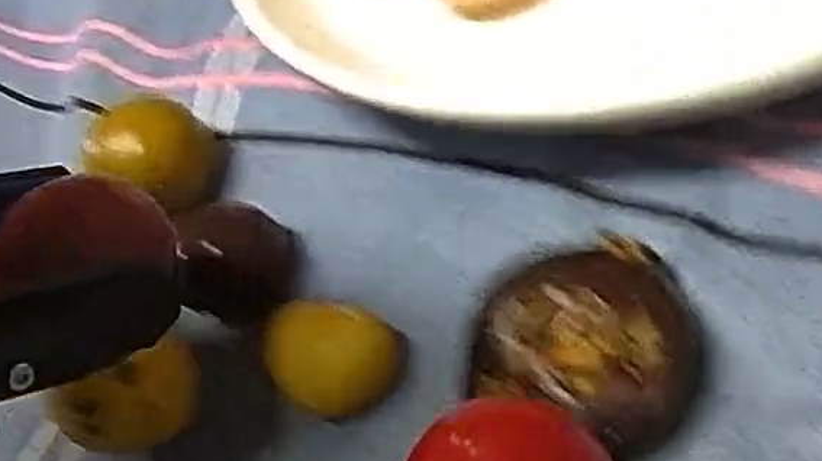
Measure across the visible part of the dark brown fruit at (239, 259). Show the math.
True size: about 3.0 cm
Endpoints: (239, 203), (239, 324)
Size in the image = 324 - 203 = 121 px
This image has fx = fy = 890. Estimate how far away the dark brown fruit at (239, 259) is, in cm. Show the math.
Depth = focal length * true size / size in the image = 890 * 3.0 / 121 = 22.1 cm
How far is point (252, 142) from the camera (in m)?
0.251
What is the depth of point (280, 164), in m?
0.243
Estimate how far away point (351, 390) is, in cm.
18.7
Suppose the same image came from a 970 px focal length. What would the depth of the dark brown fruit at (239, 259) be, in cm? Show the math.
Depth = focal length * true size / size in the image = 970 * 3.0 / 121 = 24.0 cm
